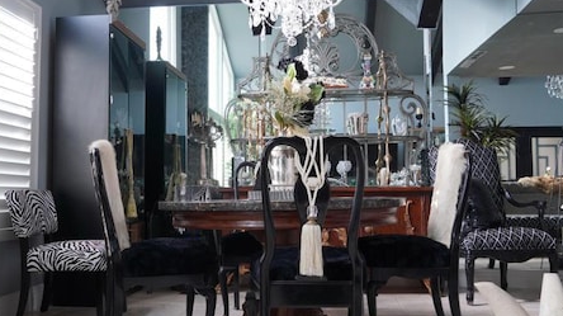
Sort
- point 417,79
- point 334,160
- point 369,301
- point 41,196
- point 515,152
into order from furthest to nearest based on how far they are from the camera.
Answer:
point 417,79 > point 334,160 > point 515,152 > point 41,196 > point 369,301

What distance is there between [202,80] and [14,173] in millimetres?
5561

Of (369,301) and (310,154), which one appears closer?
(310,154)

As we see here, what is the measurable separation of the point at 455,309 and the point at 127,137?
255 cm

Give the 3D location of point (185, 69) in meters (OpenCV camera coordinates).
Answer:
(-1.34, -1.24, 8.22)

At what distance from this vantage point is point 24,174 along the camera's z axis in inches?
141

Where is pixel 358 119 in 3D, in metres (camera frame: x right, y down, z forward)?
(0.66, -0.33, 5.16)

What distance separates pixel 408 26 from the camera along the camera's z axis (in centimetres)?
1178

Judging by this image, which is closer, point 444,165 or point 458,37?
point 444,165

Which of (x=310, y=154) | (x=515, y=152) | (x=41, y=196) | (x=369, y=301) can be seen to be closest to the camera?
(x=310, y=154)

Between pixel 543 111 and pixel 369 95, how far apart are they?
5.79 feet

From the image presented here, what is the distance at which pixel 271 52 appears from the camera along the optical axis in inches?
210

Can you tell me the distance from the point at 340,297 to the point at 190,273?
2.30ft

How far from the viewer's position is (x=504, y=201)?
5239mm

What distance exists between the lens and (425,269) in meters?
2.70

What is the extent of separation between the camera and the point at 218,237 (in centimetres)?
344

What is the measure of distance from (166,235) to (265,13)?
2.15 meters

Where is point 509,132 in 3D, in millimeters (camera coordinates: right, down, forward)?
(2214, -247, 5935)

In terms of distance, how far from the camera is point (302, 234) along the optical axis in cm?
205

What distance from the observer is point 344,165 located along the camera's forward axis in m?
4.87

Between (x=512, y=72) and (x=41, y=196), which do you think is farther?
(x=512, y=72)

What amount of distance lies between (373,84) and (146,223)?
2.34 m

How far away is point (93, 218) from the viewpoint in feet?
12.6
